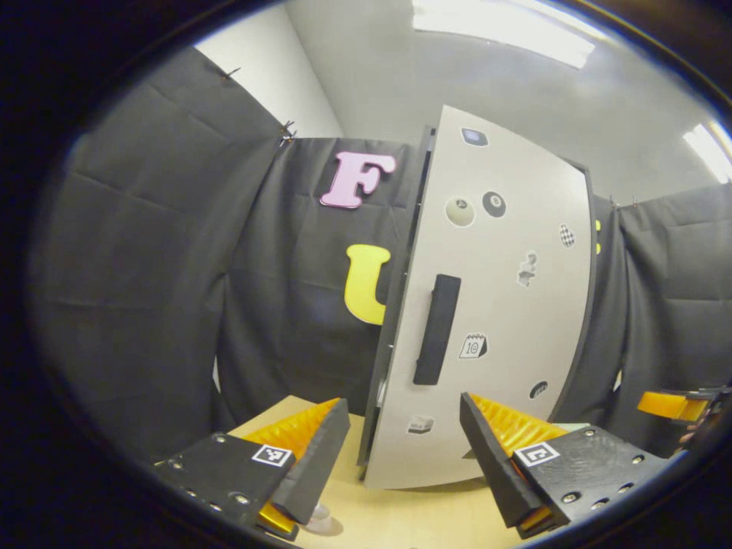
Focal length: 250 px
sensor-to-point at (229, 284) distance (metres): 0.964
the point at (508, 268) depth (from camera) (metres): 0.361
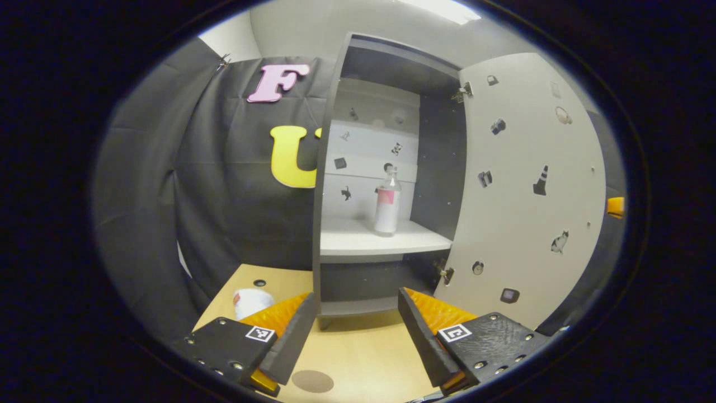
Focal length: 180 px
sensor-to-point at (248, 95) distance (metres): 0.643
the point at (370, 226) depth (from camera) (metres): 0.575
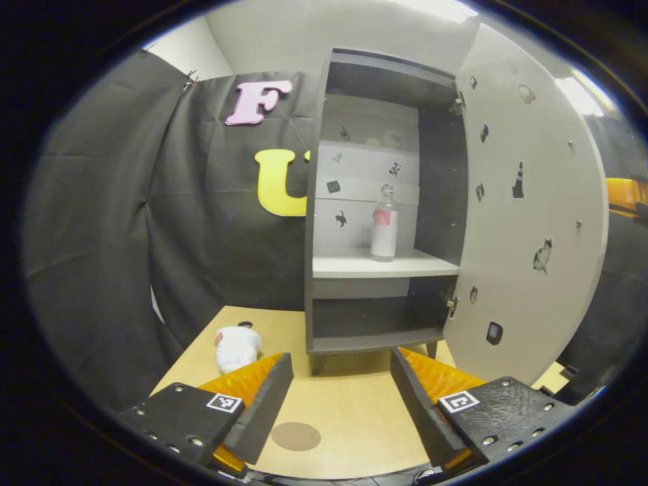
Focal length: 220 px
sensor-to-point at (260, 221) distance (metres): 0.865
the point at (435, 373) depth (from camera) (metres): 0.095
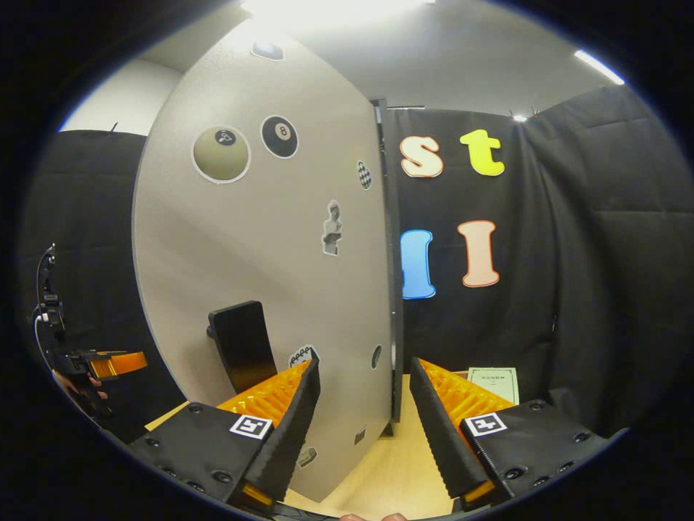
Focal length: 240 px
sensor-to-point at (468, 399) distance (metres): 0.076
the point at (507, 344) depth (from camera) (metres): 0.303
